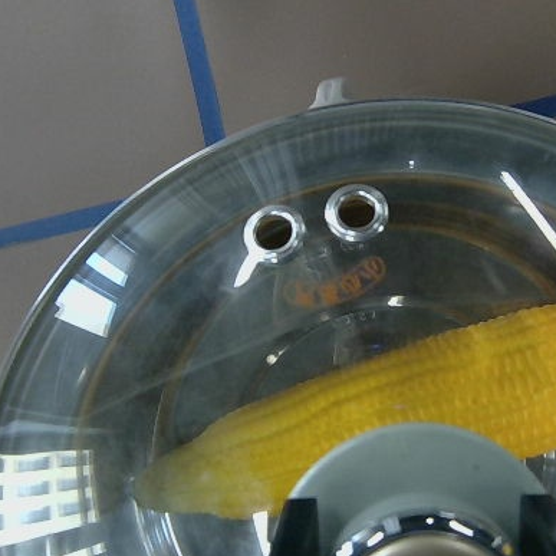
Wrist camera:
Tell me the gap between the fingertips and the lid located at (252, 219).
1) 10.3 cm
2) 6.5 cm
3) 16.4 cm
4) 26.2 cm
1
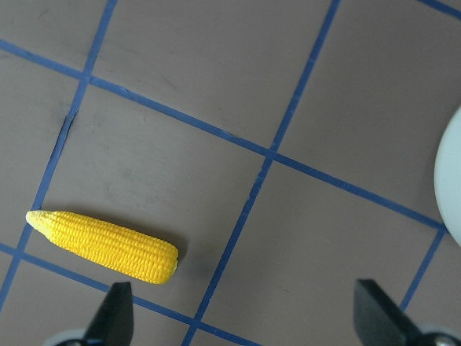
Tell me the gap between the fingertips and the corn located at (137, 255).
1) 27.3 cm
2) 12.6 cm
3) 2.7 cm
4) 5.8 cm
1
